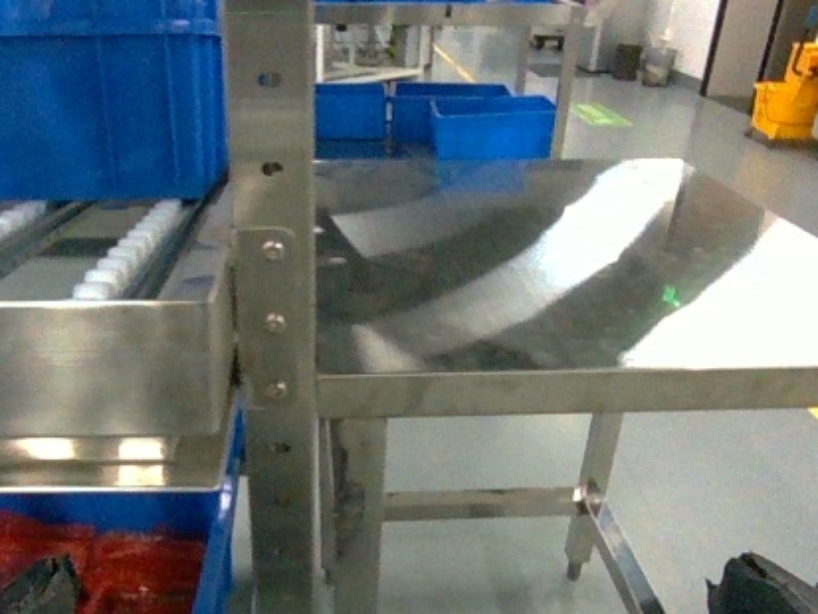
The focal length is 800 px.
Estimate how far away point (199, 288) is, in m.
0.39
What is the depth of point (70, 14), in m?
0.74
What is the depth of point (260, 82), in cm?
43.5
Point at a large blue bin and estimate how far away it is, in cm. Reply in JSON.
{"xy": [137, 94], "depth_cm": 76.4}
